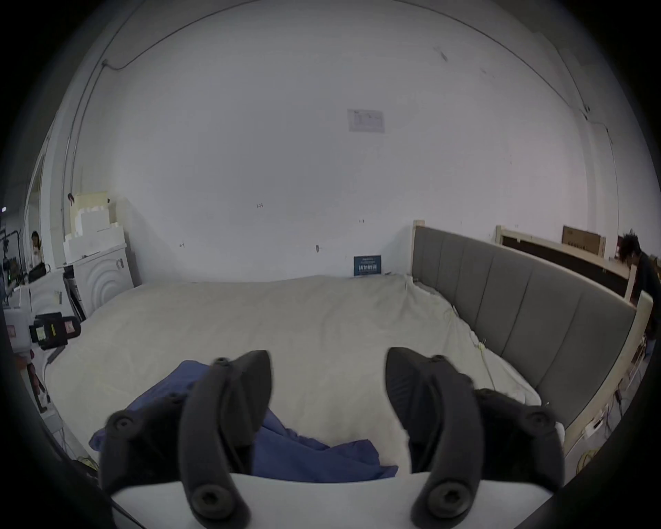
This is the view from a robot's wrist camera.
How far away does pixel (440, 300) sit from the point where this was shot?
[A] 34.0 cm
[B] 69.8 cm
B
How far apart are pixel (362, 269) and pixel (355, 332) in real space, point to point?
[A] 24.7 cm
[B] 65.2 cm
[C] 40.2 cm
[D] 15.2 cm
B
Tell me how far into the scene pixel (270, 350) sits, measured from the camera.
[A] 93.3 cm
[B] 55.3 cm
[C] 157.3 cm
B
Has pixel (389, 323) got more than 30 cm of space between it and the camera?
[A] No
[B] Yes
B
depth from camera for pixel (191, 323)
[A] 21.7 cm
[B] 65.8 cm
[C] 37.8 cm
B
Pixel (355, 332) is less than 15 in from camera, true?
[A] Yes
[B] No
B
